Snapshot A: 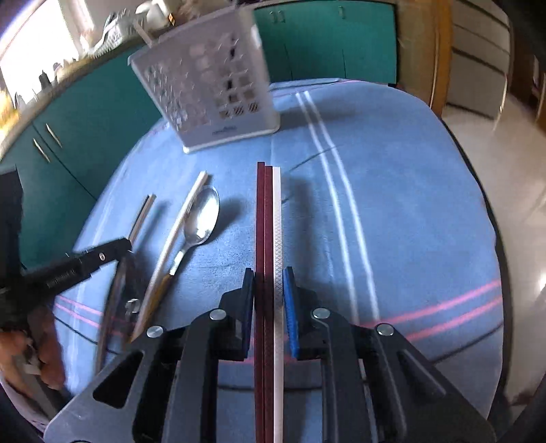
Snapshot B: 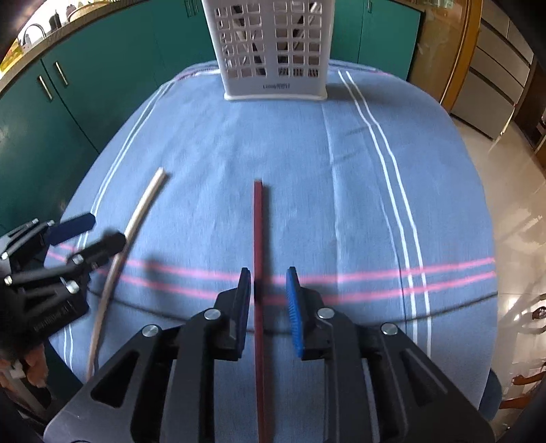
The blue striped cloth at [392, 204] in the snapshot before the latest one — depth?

5.9 inches

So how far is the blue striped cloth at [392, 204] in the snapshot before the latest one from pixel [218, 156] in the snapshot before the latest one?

7.7 inches

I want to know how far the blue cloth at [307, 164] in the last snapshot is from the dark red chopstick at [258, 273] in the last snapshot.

4.2 inches

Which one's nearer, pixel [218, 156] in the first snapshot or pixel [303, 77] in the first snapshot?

pixel [218, 156] in the first snapshot

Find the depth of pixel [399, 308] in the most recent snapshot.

4.6 inches

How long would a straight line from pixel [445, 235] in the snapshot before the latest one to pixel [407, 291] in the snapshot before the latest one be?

2.4 inches

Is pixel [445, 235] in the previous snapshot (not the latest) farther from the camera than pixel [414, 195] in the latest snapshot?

no

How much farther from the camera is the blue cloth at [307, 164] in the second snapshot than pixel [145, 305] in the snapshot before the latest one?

1.7 inches

